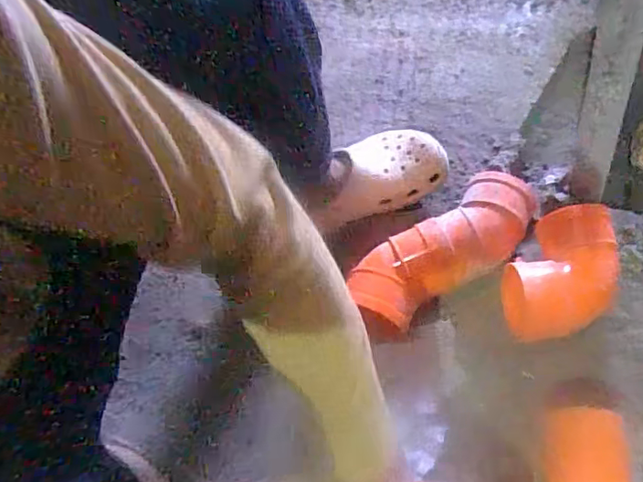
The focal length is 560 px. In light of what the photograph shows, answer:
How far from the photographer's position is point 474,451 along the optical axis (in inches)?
22.13

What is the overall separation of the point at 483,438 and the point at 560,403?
9.5 centimetres

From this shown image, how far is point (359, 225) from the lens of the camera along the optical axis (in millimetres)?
750

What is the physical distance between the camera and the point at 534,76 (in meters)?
0.85

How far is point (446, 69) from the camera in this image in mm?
894

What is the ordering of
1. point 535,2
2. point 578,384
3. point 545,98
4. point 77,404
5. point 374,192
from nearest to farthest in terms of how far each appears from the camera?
point 77,404
point 578,384
point 374,192
point 545,98
point 535,2

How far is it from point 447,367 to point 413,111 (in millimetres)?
417

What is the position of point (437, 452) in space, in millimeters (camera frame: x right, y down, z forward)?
(121, 222, 568)

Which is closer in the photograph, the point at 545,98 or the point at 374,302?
the point at 374,302

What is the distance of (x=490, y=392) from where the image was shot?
60.1cm

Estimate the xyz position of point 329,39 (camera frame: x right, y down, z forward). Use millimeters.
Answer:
(18, -347, 990)

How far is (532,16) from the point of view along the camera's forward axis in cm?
93.8

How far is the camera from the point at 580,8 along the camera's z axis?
0.92 meters

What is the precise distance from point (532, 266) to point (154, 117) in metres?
0.45

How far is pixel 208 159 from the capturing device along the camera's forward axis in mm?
316

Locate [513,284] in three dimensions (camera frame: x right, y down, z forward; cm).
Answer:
(22.0, 5.0, 61.1)

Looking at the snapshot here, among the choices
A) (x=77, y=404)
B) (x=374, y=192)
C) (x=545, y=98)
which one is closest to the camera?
(x=77, y=404)

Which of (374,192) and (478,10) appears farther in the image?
(478,10)

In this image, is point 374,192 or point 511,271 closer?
point 511,271

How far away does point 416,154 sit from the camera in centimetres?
73.5

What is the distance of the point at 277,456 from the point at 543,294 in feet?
1.13

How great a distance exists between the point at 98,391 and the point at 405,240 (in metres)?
0.38

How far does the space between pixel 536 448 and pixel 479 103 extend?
1.718 feet
